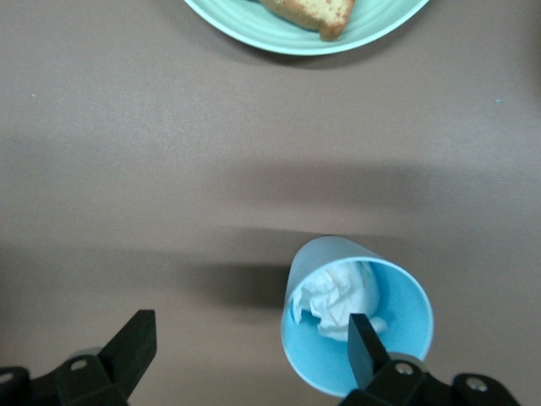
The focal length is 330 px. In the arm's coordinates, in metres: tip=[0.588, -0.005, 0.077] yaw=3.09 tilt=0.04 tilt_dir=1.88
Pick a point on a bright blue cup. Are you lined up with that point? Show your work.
Bright blue cup: pixel (318, 357)
Where the gripper would land: (257, 274)
Gap right in the picture ≈ 0.037 m
Gap up in the picture ≈ -0.029 m
Picture right, in the arm's axes = (cos(yaw), sin(yaw)) = (cos(3.09), sin(3.09)) = (-0.999, 0.052)
Picture up, in the arm's axes = (-sin(yaw), cos(yaw)) = (-0.052, -0.999)
Move = gap right * picture right + gap up * picture up = 0.037 * (-0.999, 0.052) + (-0.029) * (-0.052, -0.999) = (-0.035, 0.031) m
Target = tip + move = (0.588, -0.005) + (-0.035, 0.031) = (0.553, 0.026) m
Distance to move = sqrt((-0.035)^2 + 0.031^2) = 0.047 m
Lined up (within 0.02 m)? 0.047 >= 0.02, so no
